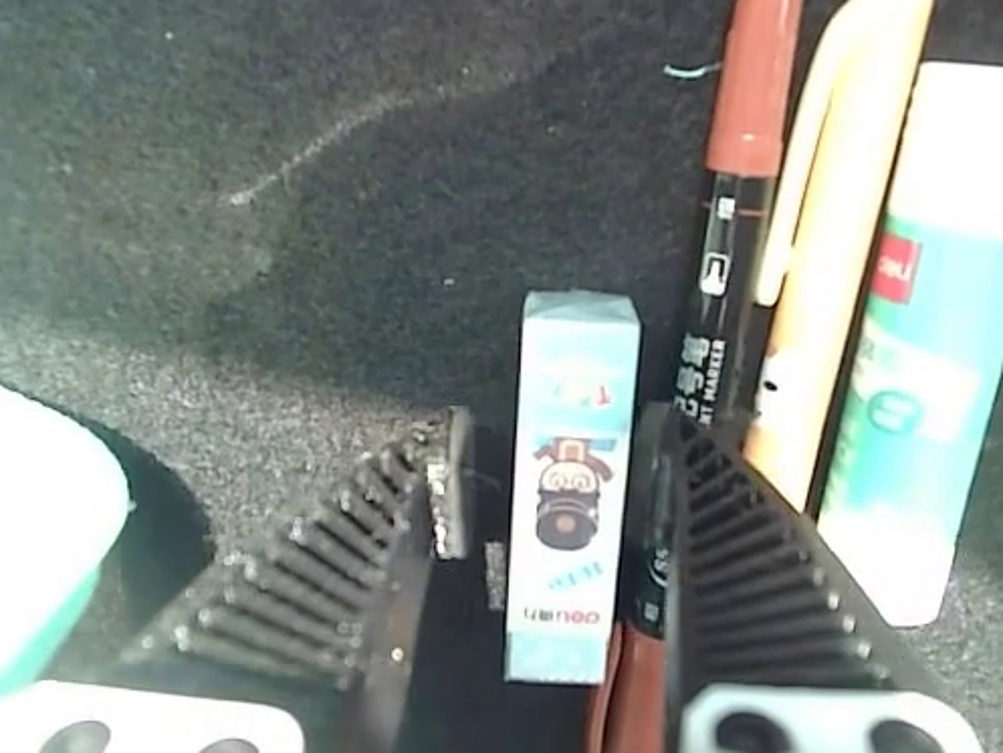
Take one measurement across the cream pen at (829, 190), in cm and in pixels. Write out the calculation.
Actual size ≈ 1.5 cm
Endpoints: (780, 178), (882, 203)
Size in pixels = √((882 - 780)² + (203 - 178)²) = 105 px
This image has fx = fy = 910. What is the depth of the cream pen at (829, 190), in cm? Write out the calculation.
Depth = focal length · actual size / size in pixels = 910 · 1.5 / 105 = 13.0 cm
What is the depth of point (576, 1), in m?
0.131
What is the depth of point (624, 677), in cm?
15.0
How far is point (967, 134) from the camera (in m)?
0.125
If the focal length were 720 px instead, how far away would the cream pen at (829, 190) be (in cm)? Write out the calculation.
Depth = focal length · actual size / size in pixels = 720 · 1.5 / 105 = 10.3 cm
